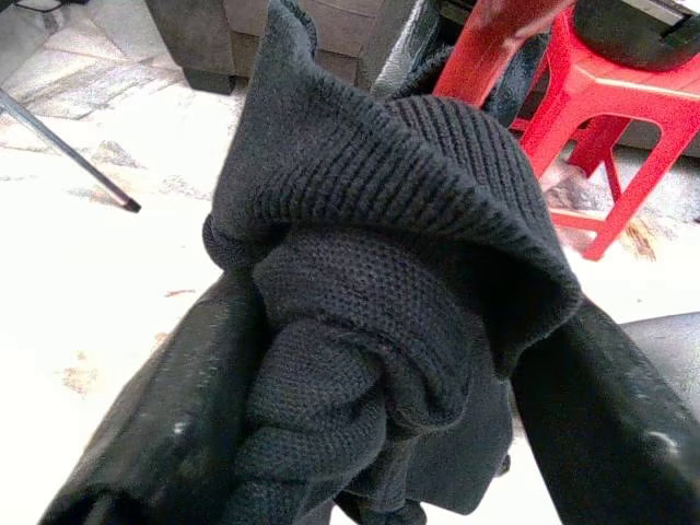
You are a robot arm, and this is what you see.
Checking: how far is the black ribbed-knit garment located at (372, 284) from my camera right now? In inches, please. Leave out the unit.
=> 2.4
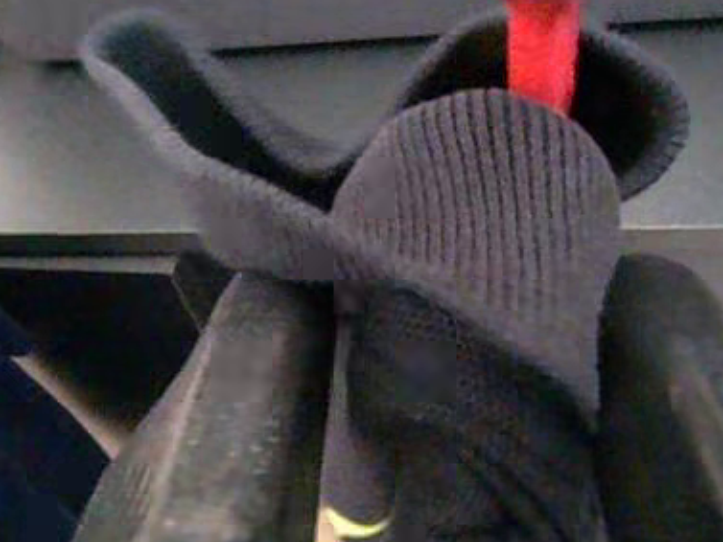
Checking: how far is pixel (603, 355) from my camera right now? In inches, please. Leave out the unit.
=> 2.9
